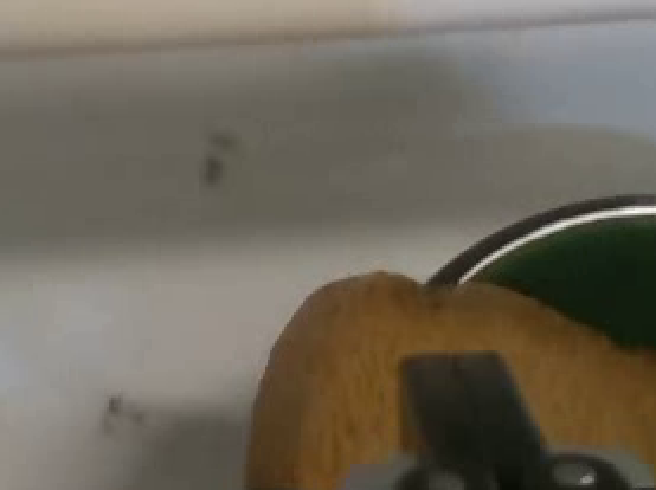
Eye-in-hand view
- Could you check which is nearer to the camera, the spot at (574, 479) or the spot at (17, 422)? Return JSON.
- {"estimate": "spot at (574, 479)"}
- How far off is the spot at (17, 422) from the spot at (62, 10)? Answer in millimeters. Return JSON.
- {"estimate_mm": 146}
- Looking at this photo, is the spot at (590, 268) or the spot at (112, 29) farther from where the picture was taken? Return JSON.
- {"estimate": "spot at (590, 268)"}
- How far is the spot at (112, 29) located from the spot at (574, 479)? Answer in millimeters. Return JSON.
- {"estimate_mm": 132}
- Please compute the straight-line distance between the spot at (140, 268) and the spot at (590, 268). Answer in millimeters. Return JSON.
- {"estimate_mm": 115}
- Depth reading at the spot at (62, 10)? Answer in millimeters. Return JSON.
- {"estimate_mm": 238}
